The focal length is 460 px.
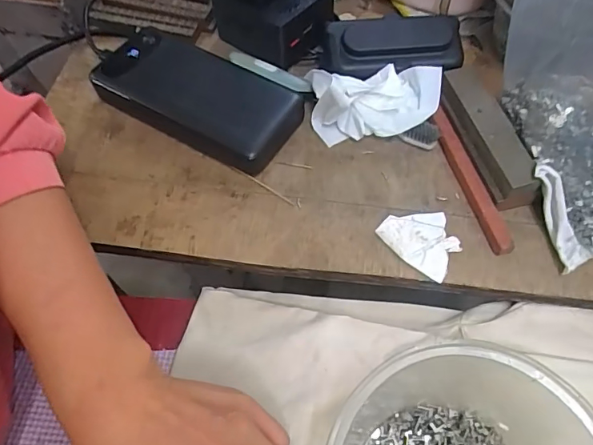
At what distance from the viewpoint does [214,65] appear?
367 mm

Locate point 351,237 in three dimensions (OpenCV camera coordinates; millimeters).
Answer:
(38, 10, 316)

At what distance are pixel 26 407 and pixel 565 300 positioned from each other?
34.6 centimetres

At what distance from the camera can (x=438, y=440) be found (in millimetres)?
273

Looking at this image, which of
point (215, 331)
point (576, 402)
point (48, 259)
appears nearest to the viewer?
point (576, 402)

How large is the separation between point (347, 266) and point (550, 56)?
0.203m

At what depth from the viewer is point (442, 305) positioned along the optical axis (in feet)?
1.059

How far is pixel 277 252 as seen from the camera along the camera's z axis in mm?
311

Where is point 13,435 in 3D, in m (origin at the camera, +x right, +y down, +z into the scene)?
(-0.169, 0.127, 0.287)

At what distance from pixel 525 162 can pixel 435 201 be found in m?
0.064

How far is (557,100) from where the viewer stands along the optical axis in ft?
1.101

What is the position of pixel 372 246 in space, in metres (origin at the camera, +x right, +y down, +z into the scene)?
(0.052, 0.016, 0.312)

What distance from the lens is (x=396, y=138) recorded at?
0.349 metres

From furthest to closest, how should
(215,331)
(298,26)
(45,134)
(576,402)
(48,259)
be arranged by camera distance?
(298,26)
(215,331)
(45,134)
(48,259)
(576,402)

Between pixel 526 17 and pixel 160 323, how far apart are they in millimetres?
313

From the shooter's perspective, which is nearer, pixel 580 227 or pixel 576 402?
pixel 576 402

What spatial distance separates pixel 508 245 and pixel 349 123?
14.6 centimetres

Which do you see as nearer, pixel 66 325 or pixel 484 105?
pixel 66 325

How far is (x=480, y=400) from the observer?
0.278 meters

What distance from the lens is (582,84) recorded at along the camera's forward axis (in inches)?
12.66

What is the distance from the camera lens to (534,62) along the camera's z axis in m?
0.318

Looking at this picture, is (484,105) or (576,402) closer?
(576,402)
